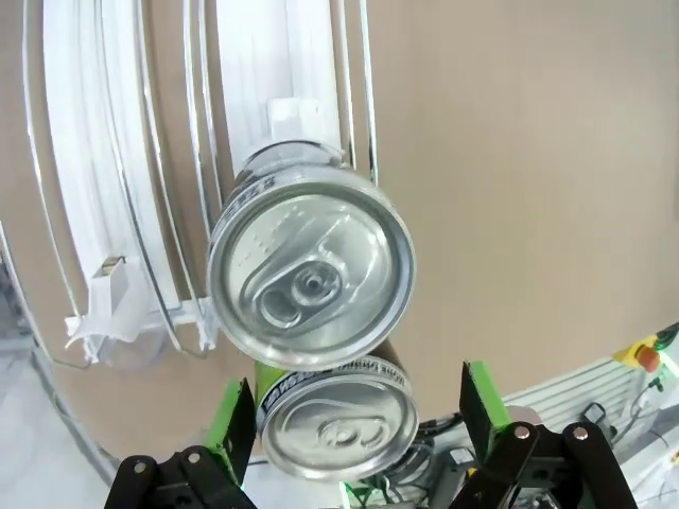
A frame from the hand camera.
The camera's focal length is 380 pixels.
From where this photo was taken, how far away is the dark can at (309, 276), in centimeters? 9.9
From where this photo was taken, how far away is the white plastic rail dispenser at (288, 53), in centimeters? 20.0
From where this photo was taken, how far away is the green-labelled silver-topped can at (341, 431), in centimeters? 12.2
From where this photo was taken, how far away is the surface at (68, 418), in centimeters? 128.3
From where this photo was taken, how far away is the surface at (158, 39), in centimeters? 18.6
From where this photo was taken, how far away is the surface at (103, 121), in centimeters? 19.5
